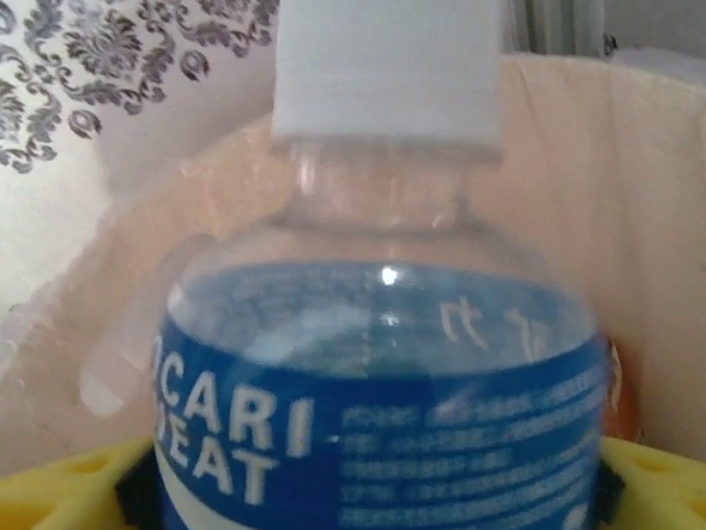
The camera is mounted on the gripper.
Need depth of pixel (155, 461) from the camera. around 87 millimetres
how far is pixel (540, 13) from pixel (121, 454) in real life around 300 millimetres
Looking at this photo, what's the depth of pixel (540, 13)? around 294 millimetres
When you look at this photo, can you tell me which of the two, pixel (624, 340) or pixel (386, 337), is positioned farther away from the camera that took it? pixel (624, 340)
